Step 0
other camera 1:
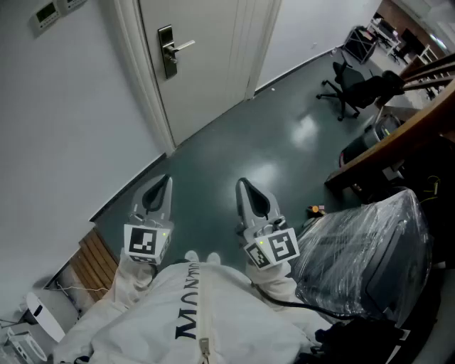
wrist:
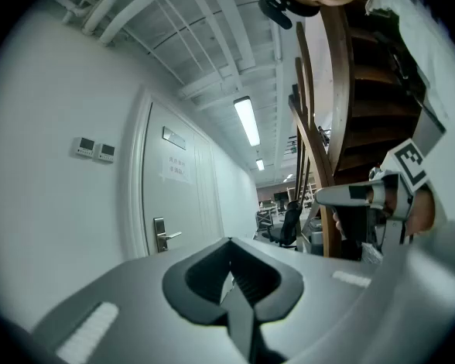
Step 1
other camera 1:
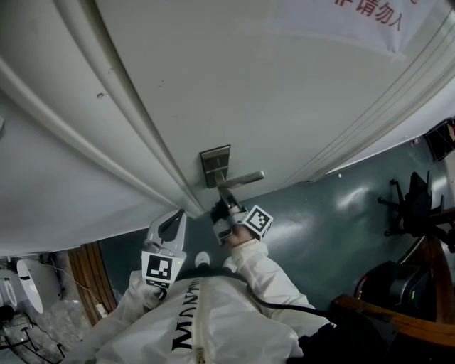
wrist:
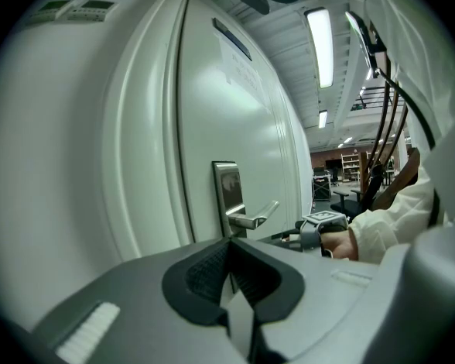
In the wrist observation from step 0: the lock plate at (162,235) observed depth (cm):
60.5
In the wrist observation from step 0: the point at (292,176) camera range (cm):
413.0
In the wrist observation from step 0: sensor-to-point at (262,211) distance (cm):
394.6
